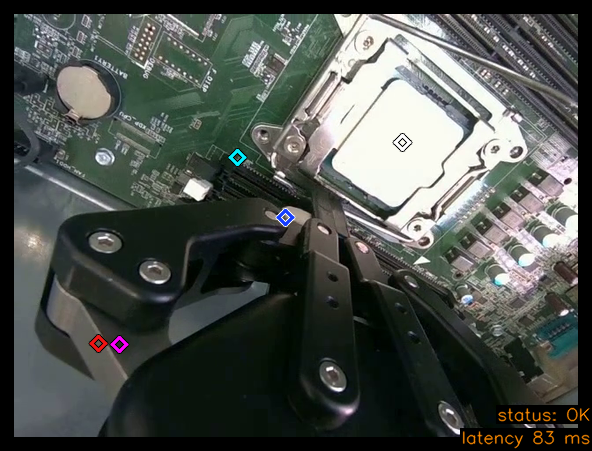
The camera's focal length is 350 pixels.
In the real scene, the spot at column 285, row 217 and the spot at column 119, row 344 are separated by 75 mm, point to point.
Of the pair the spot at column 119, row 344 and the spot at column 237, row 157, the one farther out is the spot at column 237, row 157.
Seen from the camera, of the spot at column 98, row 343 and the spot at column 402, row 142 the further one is the spot at column 402, row 142.
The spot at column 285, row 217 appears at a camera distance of 129 mm.
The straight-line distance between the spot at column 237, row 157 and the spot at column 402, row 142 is 70 mm.
